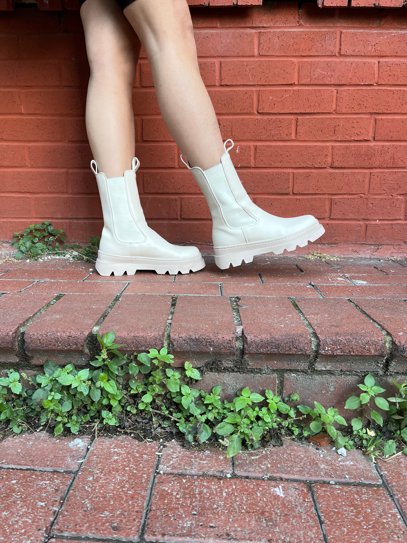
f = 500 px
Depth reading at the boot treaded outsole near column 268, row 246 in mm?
1163 millimeters
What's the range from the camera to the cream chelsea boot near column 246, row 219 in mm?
1161 millimeters
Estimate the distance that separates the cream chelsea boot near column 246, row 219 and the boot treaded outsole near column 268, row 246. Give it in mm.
82 millimeters
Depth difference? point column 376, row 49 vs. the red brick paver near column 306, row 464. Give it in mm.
575 millimeters
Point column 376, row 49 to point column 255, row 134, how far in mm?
403 millimeters
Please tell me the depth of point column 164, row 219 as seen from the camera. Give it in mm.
1483 millimeters
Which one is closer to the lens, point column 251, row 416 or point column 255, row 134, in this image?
point column 251, row 416
